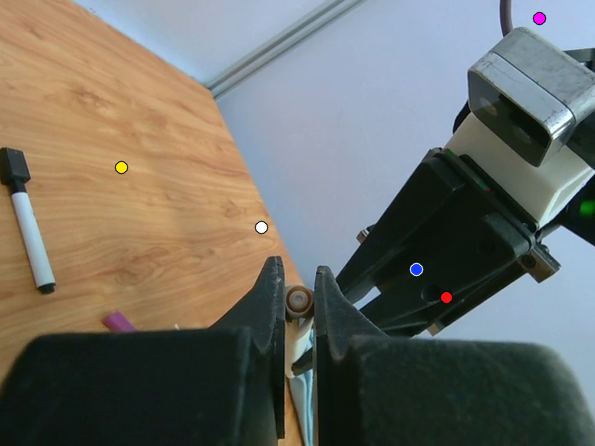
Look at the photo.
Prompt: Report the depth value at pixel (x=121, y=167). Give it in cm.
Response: 36.3 cm.

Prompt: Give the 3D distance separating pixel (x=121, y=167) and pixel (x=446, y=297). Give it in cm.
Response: 33.0 cm.

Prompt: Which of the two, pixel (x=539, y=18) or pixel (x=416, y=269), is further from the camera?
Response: Pixel (x=539, y=18).

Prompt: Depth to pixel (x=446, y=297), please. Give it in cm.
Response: 17.0 cm.

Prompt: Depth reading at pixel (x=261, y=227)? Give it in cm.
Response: 64.1 cm.

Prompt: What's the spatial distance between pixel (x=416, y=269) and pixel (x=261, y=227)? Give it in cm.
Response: 46.9 cm.

